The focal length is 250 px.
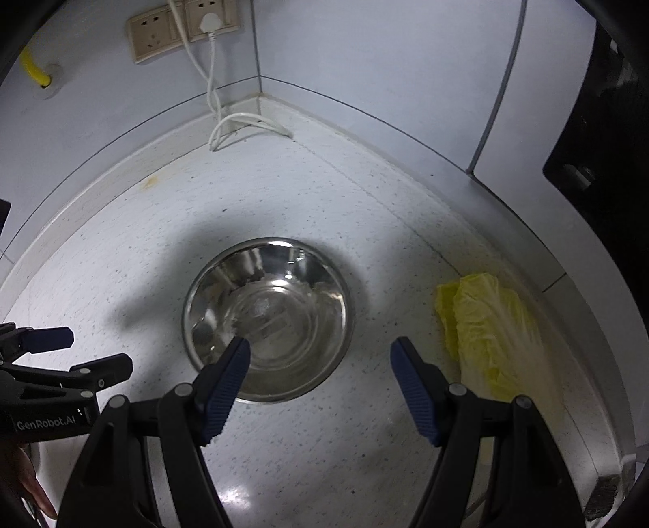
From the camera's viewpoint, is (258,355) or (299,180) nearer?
(258,355)

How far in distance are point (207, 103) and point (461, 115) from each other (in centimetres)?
39.2

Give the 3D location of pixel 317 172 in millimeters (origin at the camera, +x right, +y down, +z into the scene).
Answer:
(-6, -133, 324)

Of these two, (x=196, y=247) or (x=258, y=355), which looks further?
(x=196, y=247)

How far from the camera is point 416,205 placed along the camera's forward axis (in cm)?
25.4

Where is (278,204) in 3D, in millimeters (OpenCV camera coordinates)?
(-52, -79, 291)

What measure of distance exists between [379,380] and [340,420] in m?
0.047

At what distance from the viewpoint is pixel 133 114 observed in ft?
0.838

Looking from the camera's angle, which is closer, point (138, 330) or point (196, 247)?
point (138, 330)

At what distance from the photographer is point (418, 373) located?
8.2 centimetres

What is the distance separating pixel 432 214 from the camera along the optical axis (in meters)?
0.243

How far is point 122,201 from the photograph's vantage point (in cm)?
31.0

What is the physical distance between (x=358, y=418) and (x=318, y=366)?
0.059 m

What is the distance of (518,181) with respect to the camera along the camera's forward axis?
0.139 m

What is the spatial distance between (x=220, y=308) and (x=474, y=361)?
0.214 meters

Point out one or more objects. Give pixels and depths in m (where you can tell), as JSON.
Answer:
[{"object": "pale speckled table", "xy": [325, 459], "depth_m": 0.161}, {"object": "yellow cabbage", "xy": [489, 329], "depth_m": 0.155}, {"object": "steel bowl", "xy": [268, 319], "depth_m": 0.214}, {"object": "looped white cord", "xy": [238, 114]}]

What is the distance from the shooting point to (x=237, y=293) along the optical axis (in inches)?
8.62

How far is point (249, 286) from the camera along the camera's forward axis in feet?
0.734
